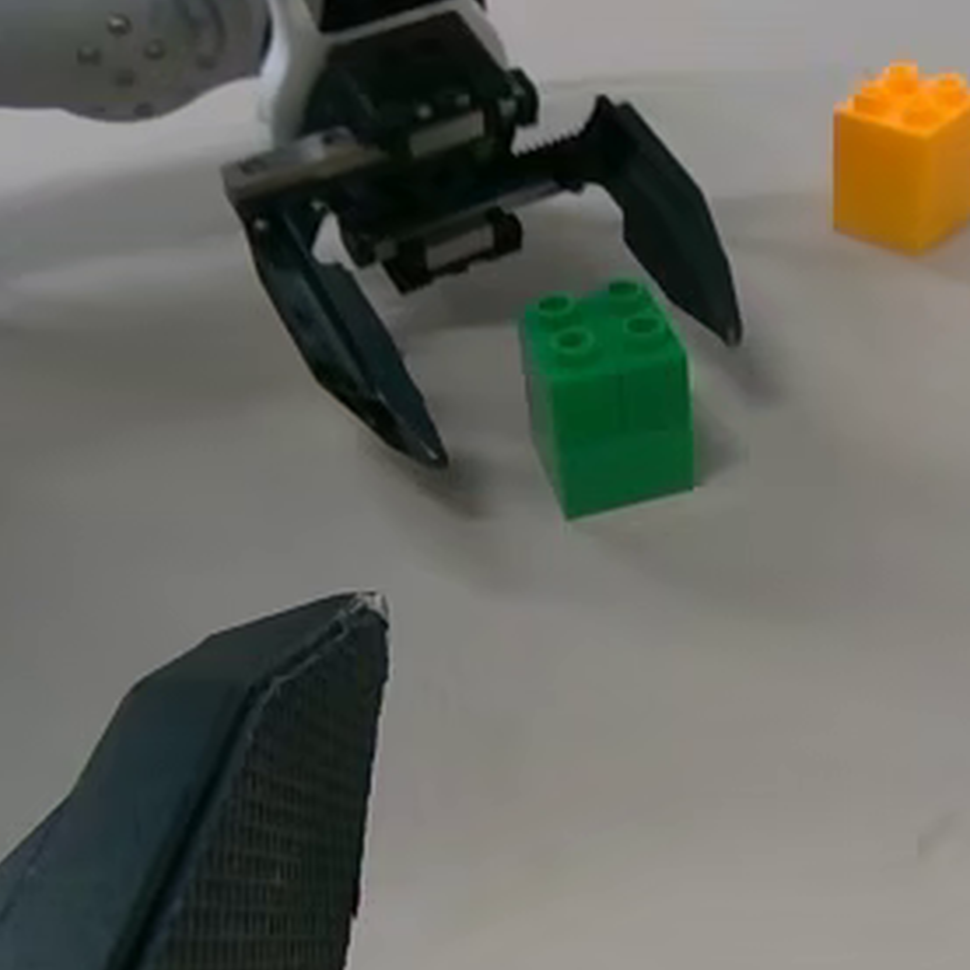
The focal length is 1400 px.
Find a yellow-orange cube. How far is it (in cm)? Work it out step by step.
Pixel: (908, 134)
Edge pixels: (903, 250), (910, 65)
Apparent span = sqrt((910 - 903)^2 + (250 - 65)^2) = 185 px
Real span: about 5.1 cm
Depth = focal length * real span / apparent span = 1400 * 5.1 / 185 = 38.6 cm
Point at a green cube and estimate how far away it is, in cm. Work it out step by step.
Pixel: (604, 355)
Edge pixels: (587, 295), (633, 503)
Apparent span = sqrt((633 - 587)^2 + (503 - 295)^2) = 213 px
Real span: about 4.6 cm
Depth = focal length * real span / apparent span = 1400 * 4.6 / 213 = 30.2 cm
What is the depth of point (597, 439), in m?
0.295
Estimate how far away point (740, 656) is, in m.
0.270
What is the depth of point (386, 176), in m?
0.333
